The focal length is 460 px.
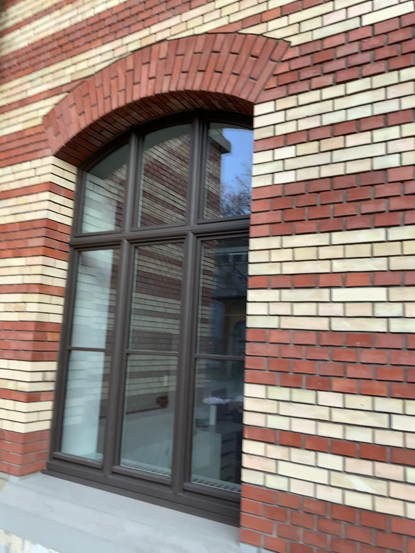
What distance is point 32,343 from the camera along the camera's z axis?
10.9 ft

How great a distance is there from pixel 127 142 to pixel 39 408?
211 cm

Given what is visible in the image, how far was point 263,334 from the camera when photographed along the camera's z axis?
2.38m

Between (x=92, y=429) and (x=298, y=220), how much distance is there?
2570 millimetres

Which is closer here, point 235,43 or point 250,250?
point 250,250

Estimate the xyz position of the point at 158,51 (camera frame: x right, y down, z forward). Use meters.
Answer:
(-0.33, -1.47, 3.09)

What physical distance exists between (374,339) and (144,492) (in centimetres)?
171

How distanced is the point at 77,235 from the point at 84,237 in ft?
0.29

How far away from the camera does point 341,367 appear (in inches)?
84.9

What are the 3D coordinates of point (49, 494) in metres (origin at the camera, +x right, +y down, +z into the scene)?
(-1.01, 1.44, 2.95)

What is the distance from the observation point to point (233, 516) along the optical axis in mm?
2506

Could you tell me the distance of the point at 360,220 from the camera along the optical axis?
7.25ft

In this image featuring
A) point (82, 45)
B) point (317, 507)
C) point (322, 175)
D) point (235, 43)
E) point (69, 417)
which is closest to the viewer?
point (317, 507)

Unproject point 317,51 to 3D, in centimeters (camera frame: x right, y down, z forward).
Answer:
(60, -118, 247)

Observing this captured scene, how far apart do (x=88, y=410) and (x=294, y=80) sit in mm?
2951

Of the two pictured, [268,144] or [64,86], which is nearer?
[268,144]

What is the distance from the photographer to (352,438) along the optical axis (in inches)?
82.0

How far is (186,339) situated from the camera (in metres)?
2.92

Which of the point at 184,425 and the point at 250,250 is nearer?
the point at 250,250

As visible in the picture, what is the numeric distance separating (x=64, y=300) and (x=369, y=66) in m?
2.58

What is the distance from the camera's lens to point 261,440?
7.51 ft

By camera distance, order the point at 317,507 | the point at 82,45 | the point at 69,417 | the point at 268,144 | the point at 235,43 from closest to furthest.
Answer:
the point at 317,507, the point at 268,144, the point at 235,43, the point at 82,45, the point at 69,417

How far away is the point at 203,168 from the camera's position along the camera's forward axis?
3.08 metres
